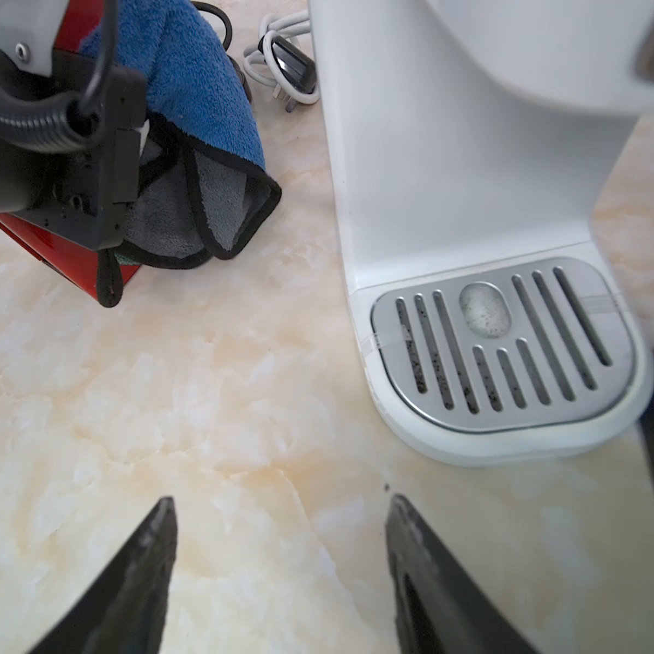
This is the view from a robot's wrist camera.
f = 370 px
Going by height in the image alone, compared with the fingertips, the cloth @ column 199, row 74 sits higher.
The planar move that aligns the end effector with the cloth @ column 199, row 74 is 4.6 cm to the left and 10.7 cm up.
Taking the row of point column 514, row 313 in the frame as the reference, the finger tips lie below it.
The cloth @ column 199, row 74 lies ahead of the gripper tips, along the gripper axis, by 16.8 cm.
